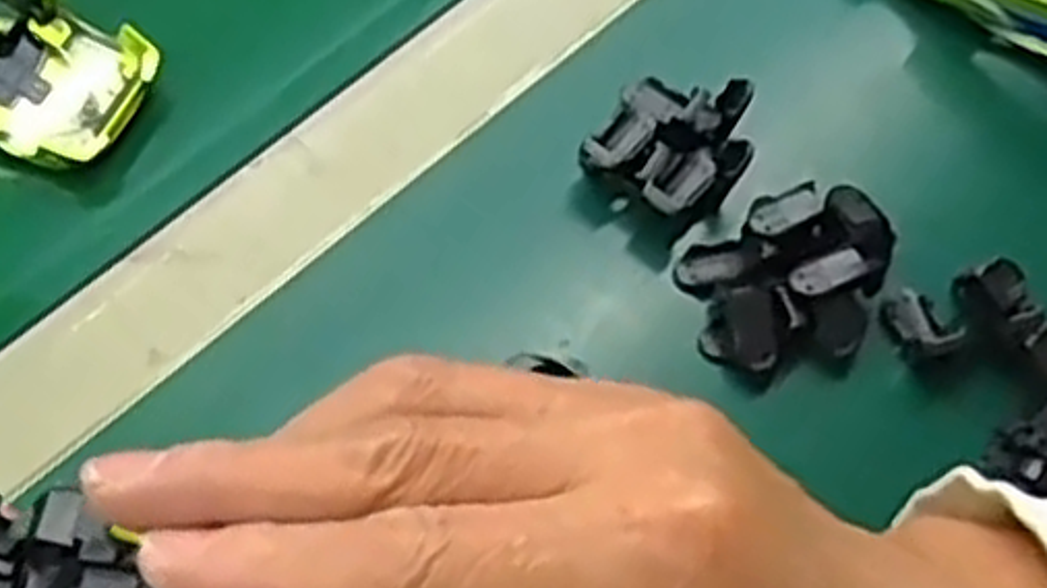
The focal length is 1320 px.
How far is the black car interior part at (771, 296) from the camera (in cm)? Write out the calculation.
Opposite edges: (673, 272), (888, 272)
Physical span ≈ 6.2 cm
Apparent span = 888 - 673 = 215 px
Distance = focal length · physical span / apparent span = 1320 · 6.2 / 215 = 38.1 cm
